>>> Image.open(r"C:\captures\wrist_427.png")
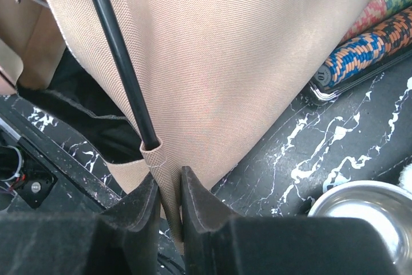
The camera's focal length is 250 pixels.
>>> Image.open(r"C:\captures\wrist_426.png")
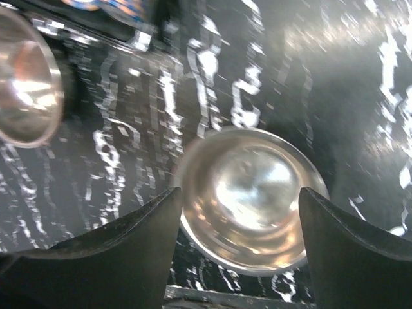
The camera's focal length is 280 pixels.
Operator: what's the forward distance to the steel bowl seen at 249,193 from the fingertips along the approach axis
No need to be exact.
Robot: 6 cm
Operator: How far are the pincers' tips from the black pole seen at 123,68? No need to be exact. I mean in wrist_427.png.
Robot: 7 cm
